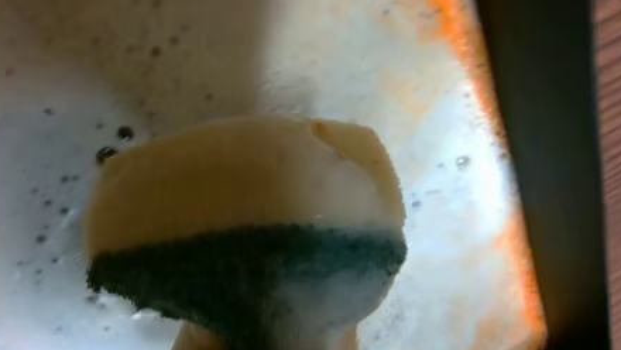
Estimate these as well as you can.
- Checking: how far is the spot at pixel (561, 198) from my camera right now, in mm? Return JSON.
- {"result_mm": 142}
- Along the viewing direction, how far away is the spot at pixel (576, 306), in mm? Return JSON.
- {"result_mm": 177}
- Let me know the depth of the spot at pixel (278, 14). Report lengths in mm. Return JSON.
- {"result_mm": 103}
- Which of these two is further from the camera: the spot at pixel (74, 107), the spot at pixel (477, 41)? Return JSON.
- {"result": "spot at pixel (477, 41)"}
